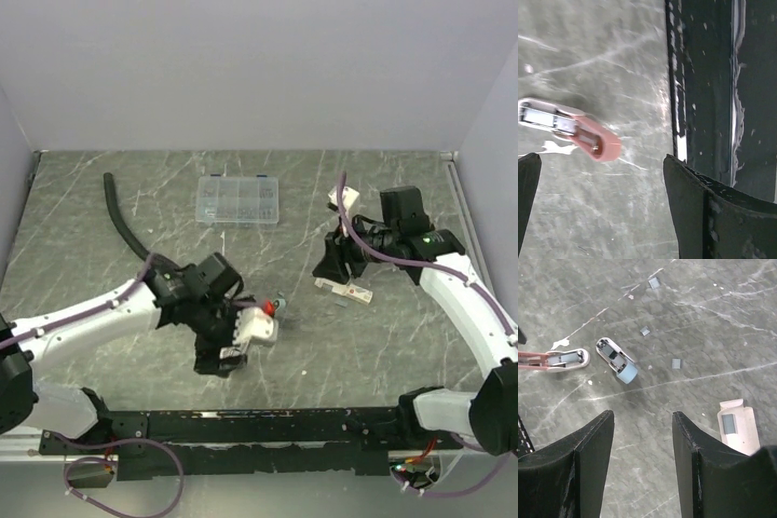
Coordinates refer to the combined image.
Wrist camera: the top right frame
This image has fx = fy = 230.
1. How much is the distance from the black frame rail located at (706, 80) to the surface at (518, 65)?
About 7.3 in.
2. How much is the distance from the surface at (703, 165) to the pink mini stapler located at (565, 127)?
About 6.3 in.
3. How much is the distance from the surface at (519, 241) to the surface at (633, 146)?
About 6.1 in.
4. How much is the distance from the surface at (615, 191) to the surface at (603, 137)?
About 4.3 in.
